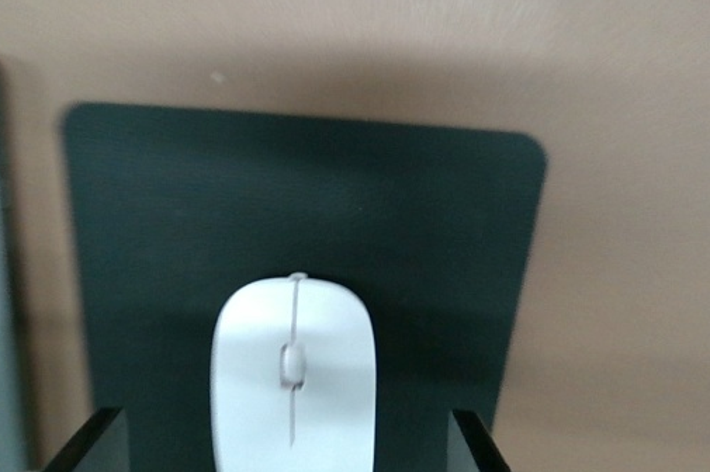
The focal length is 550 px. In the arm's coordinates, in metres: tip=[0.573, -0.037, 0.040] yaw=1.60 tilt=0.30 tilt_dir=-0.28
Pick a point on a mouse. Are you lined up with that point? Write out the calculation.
Mouse: at (293, 361)
Spot straight below the gripper: (304, 350)
Error right in the picture ≈ -0.004 m
Error up in the picture ≈ -0.004 m
Picture right, in the arm's axes = (cos(yaw), sin(yaw)) = (cos(1.60), sin(1.60)) = (-0.029, 1.000)
Picture up, in the arm's axes = (-sin(yaw), cos(yaw)) = (-1.000, -0.029)
Move = error right · picture right + error up · picture up = -0.004 · (-0.029, 1.000) + (-0.004) · (-1.000, -0.029) = (0.004, -0.004) m
New position = tip + move = (0.573, -0.037) + (0.004, -0.004) = (0.577, -0.041) m
Length of the move = √(0.004² + (-0.004)²) = 0.006 m
Lined up (within 0.02 m)? 0.006 < 0.02, so yes
